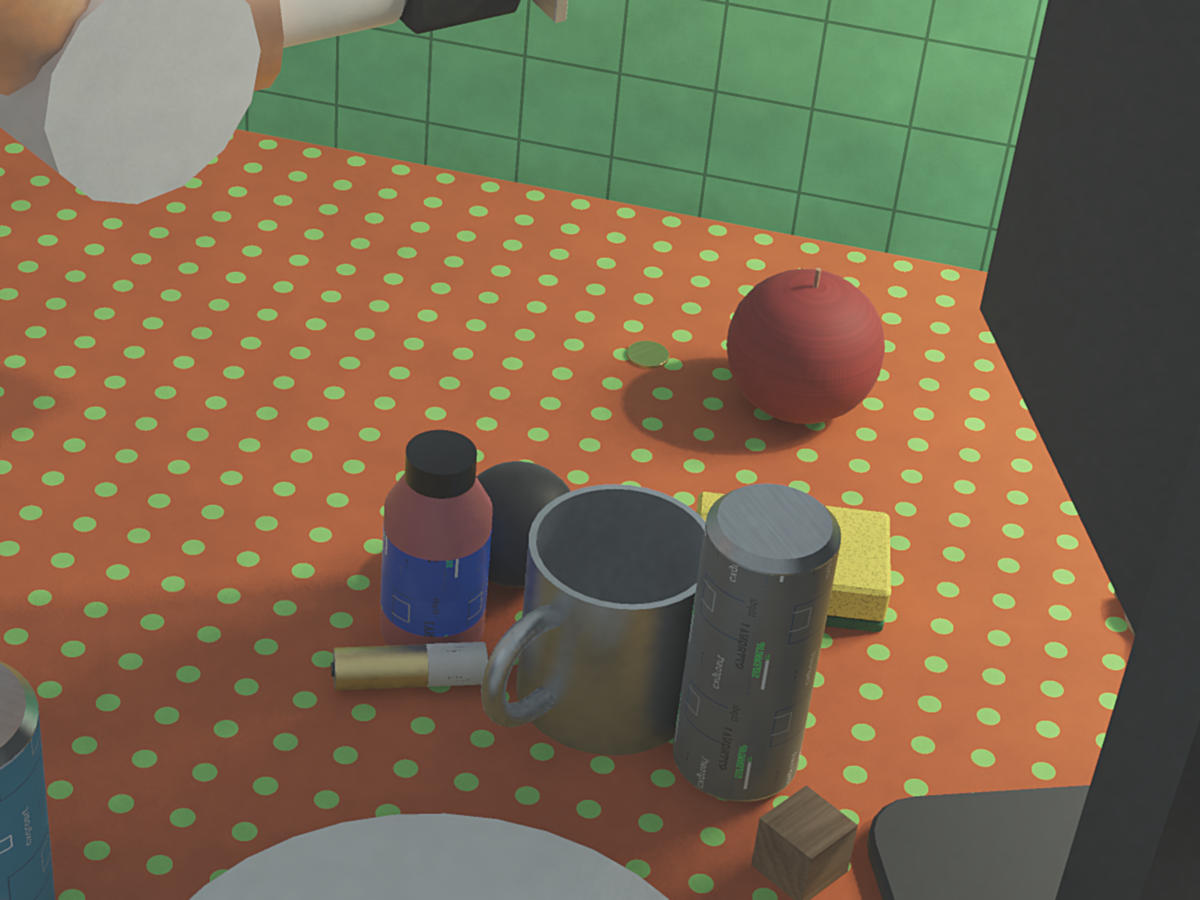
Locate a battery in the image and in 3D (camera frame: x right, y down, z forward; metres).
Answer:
(408,666), at (-0.081, 0.092, 1.024)

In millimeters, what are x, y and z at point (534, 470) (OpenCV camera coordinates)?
(-29, 9, 1070)

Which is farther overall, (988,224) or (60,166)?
(988,224)

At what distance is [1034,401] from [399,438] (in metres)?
0.324

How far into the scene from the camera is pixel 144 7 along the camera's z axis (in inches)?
34.62

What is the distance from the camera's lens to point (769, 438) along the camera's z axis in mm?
1193

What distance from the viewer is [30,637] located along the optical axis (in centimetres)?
104.1

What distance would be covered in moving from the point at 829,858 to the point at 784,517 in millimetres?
138

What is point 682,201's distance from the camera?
56.81 inches

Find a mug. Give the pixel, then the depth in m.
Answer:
(592, 645), 0.977 m

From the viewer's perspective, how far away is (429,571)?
1.017 meters

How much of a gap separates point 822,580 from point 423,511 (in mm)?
178

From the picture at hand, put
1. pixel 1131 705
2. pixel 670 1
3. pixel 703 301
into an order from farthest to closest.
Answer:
1. pixel 670 1
2. pixel 703 301
3. pixel 1131 705

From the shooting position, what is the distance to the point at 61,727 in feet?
3.285

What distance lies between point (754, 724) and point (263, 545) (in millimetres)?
262

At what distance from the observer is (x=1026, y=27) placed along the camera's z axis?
1.327m

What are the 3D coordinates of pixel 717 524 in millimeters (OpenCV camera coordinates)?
(45, 29, 931)

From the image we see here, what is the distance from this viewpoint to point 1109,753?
86.6cm

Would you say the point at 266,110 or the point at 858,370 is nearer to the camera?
the point at 858,370
